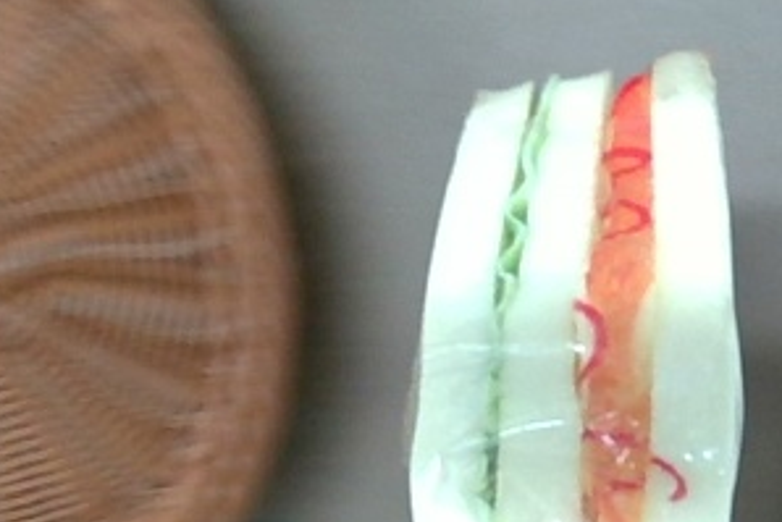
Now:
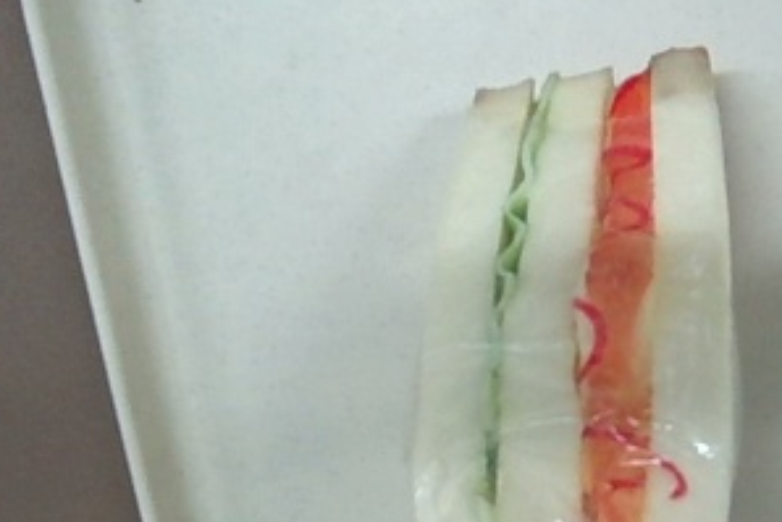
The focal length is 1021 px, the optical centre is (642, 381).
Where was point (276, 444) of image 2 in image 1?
out of view
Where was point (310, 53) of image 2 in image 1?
out of view
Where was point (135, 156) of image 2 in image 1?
out of view
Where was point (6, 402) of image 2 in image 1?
hidden
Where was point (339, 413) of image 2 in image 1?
out of view
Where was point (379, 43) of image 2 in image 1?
out of view
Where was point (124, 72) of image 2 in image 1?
out of view
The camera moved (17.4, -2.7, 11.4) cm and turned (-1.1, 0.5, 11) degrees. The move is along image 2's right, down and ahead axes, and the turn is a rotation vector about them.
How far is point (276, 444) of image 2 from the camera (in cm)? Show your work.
In image 1: out of view, so can't triangulate
Depth ≈ 23.3 cm
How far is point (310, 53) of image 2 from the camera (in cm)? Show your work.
In image 1: out of view, so can't triangulate
Depth ≈ 21.2 cm
